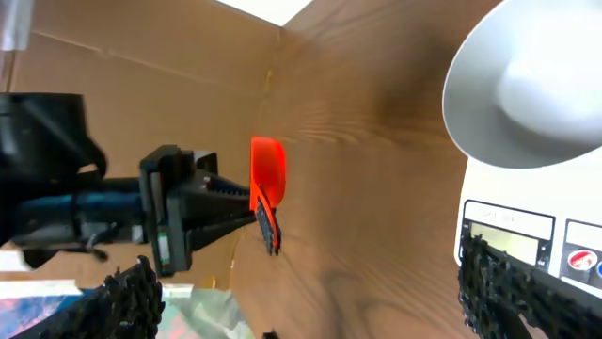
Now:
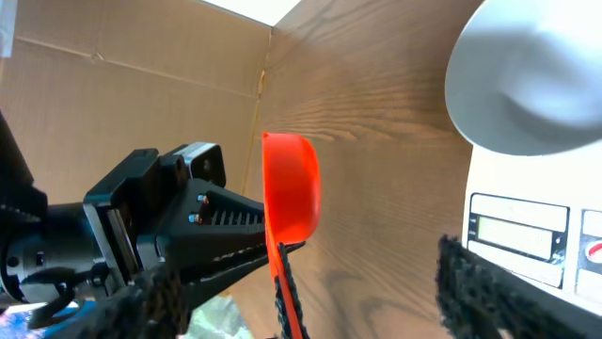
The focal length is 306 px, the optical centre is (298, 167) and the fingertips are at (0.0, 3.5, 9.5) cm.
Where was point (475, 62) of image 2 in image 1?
[471, 77]
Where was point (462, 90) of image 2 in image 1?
[460, 101]
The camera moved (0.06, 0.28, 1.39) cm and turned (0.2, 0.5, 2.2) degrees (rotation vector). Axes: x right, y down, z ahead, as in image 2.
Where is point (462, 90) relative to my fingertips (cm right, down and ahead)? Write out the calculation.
Match in image 1: (460, 101)
Lens distortion: small
Without the rotation = (460, 101) rotated by (-0.2, -0.5, -2.2) degrees = (454, 96)
Shift in x = 454 - 462 = -8 px, too small to triangulate
Depth ≈ 21.7 cm
Right of the camera = (x - centre x) × depth / focal length = (462 - 298) × 21.7 / 306 = 11.6 cm
Down from the camera = (y - centre y) × depth / focal length = (90 - 167) × 21.7 / 306 = -5.5 cm
From the fingertips = (right, down, depth) - fingertips = (11.6, -5.5, 21.7) - (0.0, 3.5, 9.5) = (11.6, -9.0, 12.2) cm
Between the fingers? no
